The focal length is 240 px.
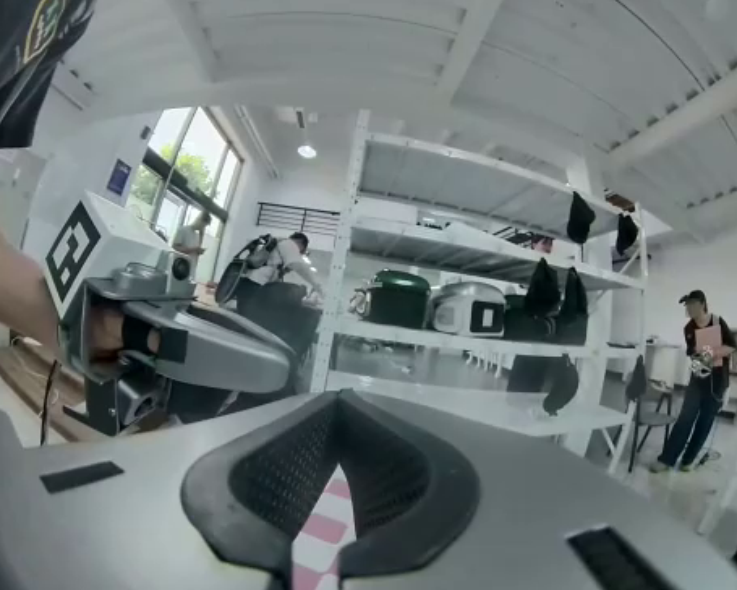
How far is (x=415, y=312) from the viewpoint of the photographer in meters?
1.110

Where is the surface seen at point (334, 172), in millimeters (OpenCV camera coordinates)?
(-878, -3245, 5979)

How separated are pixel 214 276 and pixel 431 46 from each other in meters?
6.120

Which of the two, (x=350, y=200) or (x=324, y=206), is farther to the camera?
(x=324, y=206)

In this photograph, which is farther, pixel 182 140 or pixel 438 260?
pixel 182 140

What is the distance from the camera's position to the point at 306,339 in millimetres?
1377

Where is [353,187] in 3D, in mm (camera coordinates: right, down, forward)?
(-56, -440, 942)

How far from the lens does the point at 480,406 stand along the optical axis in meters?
1.248

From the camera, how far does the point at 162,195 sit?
3173 millimetres

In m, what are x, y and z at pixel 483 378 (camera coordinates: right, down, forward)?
(1.711, 1.256, 3.465)

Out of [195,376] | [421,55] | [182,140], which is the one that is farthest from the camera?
[182,140]

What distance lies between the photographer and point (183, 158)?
3429 millimetres

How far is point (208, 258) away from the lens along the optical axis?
512.8 cm

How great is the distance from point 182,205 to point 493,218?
17.018 feet

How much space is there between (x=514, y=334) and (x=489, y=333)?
0.185 meters

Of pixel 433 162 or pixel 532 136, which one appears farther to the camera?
pixel 532 136

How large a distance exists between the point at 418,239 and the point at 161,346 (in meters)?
0.978

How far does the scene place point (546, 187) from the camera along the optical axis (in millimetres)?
1069

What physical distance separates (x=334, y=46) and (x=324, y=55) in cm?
11.7

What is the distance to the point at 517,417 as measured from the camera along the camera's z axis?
1104 millimetres

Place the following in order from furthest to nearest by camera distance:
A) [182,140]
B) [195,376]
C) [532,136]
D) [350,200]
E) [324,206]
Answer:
[324,206], [182,140], [532,136], [350,200], [195,376]

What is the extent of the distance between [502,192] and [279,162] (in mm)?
6411

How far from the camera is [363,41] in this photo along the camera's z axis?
1.180 meters
